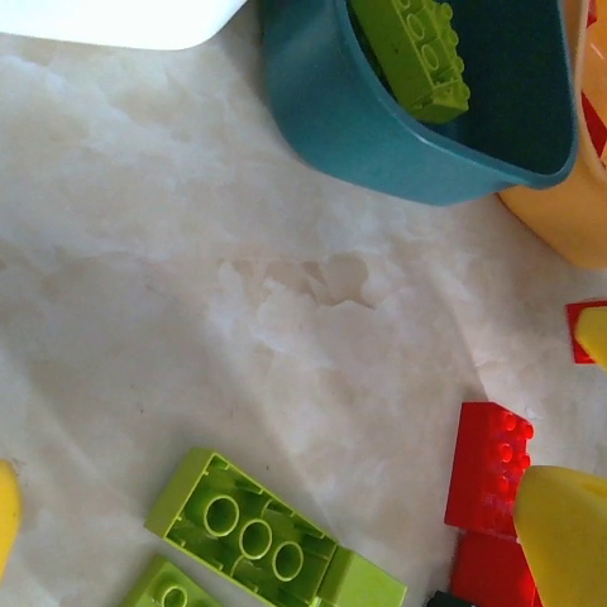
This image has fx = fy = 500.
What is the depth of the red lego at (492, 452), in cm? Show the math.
Real span ≈ 6.1 cm
Edge pixels: (481, 531), (500, 406)
Span in pixels = √((500 - 481)² + (531 - 406)²) = 126 px
Depth = focal length × real span / span in pixels = 500 × 6.1 / 126 = 24.2 cm
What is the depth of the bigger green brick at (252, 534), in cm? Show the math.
Real span ≈ 6.5 cm
Edge pixels: (169, 483), (323, 578)
Span in pixels = √((323 - 169)² + (578 - 483)²) = 181 px
Depth = focal length × real span / span in pixels = 500 × 6.5 / 181 = 18.0 cm
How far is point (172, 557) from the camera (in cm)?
17.5
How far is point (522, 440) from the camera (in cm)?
25.2
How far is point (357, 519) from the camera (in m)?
0.220
